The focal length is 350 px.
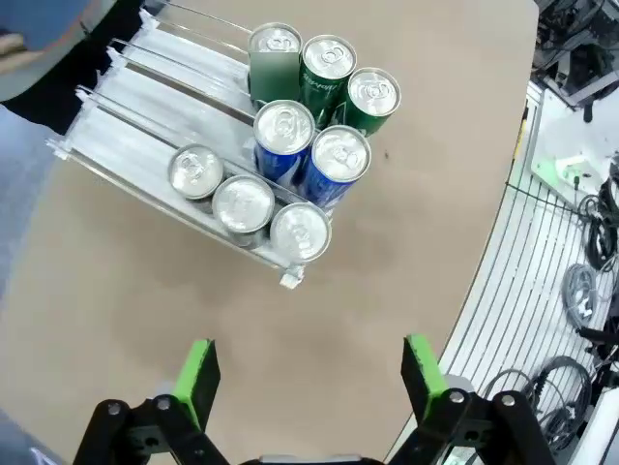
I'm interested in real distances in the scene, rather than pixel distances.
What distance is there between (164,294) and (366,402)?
293mm

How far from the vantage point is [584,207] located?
0.636 meters

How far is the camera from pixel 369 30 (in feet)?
1.525

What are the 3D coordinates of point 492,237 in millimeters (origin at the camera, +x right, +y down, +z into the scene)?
(350, 5, 611)

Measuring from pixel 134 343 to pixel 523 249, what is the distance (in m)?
0.705

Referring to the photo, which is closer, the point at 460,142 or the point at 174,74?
the point at 174,74

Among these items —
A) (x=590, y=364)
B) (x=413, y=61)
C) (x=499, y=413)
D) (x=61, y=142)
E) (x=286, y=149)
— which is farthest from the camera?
(x=590, y=364)

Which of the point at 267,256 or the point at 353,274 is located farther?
the point at 353,274

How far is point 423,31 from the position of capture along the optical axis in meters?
0.479

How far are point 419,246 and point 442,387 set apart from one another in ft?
1.175

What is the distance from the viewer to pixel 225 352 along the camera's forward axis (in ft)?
1.326

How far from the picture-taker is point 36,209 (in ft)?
1.252

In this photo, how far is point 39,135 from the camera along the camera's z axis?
119.9 cm

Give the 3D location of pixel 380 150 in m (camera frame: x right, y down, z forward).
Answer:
(0.092, -0.113, 0.450)

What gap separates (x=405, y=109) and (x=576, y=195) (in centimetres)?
51.0

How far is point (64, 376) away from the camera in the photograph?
36.9 centimetres

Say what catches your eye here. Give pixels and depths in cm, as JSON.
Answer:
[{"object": "can tops", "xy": [301, 231], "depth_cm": 30.0}, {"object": "dispenser", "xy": [146, 108], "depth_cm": 40.6}]

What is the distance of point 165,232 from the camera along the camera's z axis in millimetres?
406
